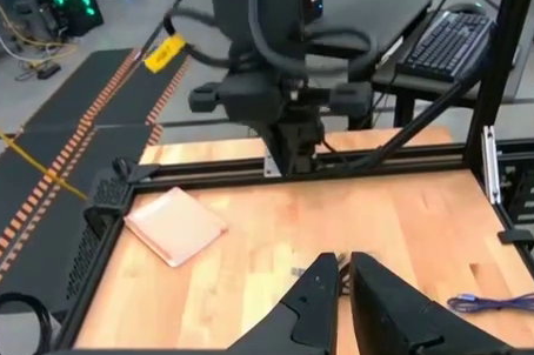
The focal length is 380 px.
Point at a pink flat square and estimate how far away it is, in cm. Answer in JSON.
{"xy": [174, 223], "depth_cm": 73.4}
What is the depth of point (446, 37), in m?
1.118
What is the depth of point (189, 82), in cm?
308.2
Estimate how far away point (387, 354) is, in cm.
7.1
